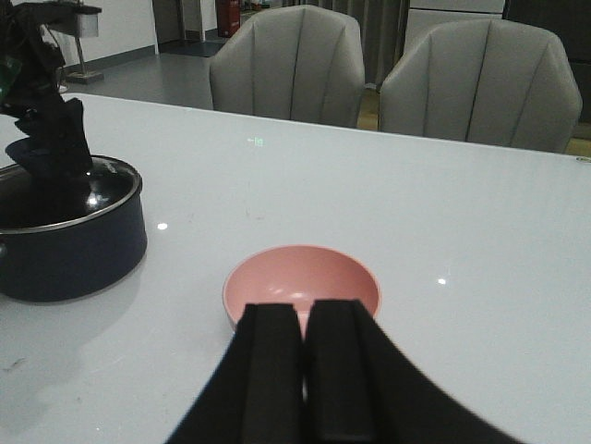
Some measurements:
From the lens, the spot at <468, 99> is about 122.0 centimeters away.
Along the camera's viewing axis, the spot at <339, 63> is 127.7 centimeters out.
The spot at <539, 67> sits 111.2 centimeters from the camera.
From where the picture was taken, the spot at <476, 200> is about 65.7 centimeters away.
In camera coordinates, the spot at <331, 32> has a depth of 130.8 centimeters.
